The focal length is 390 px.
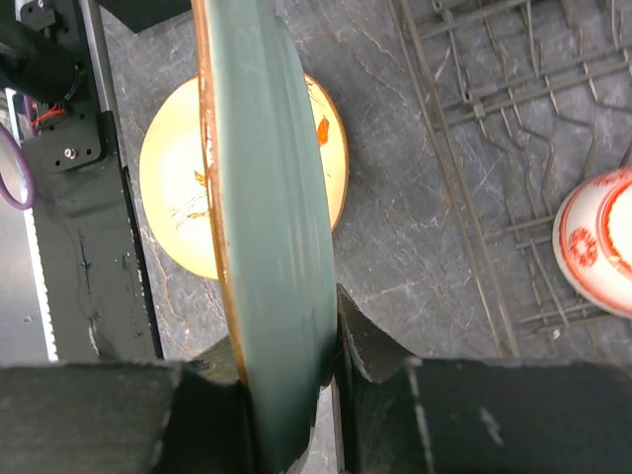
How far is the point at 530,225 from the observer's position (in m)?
0.31

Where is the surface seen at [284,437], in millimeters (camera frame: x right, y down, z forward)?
(-5, 34, 66)

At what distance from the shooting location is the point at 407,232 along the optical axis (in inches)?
13.22

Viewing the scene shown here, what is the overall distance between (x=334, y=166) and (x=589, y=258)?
198 millimetres

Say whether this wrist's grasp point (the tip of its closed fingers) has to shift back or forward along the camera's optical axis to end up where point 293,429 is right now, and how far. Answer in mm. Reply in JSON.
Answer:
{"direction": "back", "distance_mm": 82}

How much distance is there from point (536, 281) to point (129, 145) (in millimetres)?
406

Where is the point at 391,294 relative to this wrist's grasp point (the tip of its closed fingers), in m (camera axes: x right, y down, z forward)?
(0.069, 0.029, 0.187)

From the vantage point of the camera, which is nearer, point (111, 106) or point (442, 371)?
point (442, 371)

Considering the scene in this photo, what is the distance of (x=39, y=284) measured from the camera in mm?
415

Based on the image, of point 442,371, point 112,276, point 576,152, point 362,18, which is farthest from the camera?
point 112,276

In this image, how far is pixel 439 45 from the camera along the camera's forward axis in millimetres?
336

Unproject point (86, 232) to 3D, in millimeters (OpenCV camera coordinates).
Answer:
(-240, -6, 405)

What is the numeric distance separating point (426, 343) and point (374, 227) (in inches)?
4.25

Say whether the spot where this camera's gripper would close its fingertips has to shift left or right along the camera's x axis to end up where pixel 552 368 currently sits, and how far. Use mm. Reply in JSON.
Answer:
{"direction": "right", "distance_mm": 23}

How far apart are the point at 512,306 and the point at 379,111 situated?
20.1 centimetres

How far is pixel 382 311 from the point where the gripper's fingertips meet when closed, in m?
0.20

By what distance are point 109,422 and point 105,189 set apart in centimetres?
42.9

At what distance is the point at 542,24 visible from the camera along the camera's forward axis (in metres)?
0.32

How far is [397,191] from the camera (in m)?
0.34

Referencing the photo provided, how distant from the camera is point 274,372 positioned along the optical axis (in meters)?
0.07

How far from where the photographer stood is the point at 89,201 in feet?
1.33

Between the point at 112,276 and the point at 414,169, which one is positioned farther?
the point at 112,276

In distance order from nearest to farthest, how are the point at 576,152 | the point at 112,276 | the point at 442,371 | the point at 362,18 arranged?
the point at 442,371 → the point at 576,152 → the point at 362,18 → the point at 112,276

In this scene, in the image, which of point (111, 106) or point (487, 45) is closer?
point (487, 45)

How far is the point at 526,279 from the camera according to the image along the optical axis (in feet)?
1.03

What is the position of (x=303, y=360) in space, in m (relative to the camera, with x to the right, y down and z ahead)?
(-0.002, 0.021, 0.066)

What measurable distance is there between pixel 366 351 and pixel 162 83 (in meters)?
0.40
